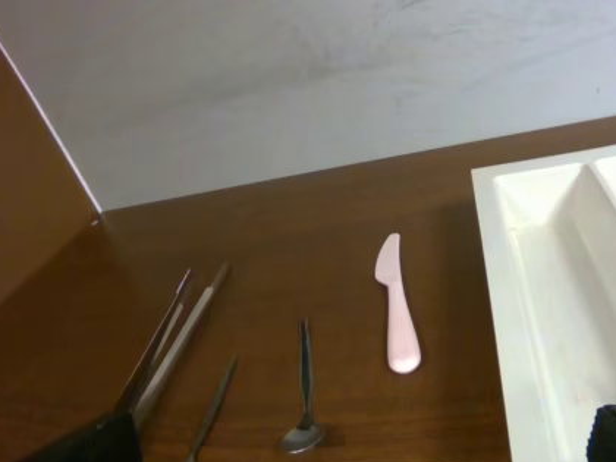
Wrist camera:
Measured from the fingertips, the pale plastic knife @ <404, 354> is 0.224 metres away.
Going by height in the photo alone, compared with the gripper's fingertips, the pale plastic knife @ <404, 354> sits higher.
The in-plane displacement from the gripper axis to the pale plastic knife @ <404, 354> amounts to 0.024 metres right and 0.120 metres down.
